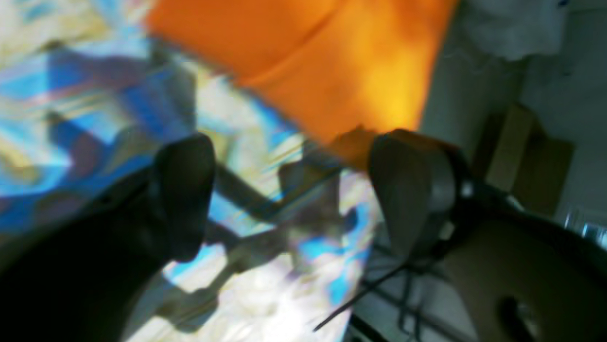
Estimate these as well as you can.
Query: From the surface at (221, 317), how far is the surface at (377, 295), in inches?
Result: 4.7 inches
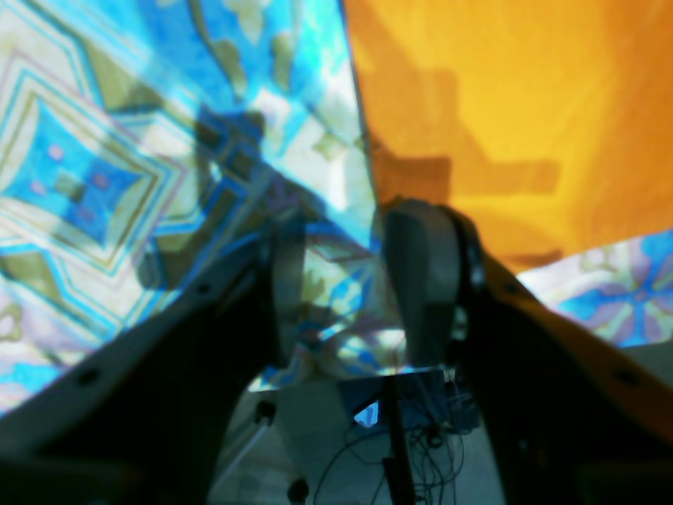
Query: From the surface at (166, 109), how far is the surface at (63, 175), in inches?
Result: 1.6 inches
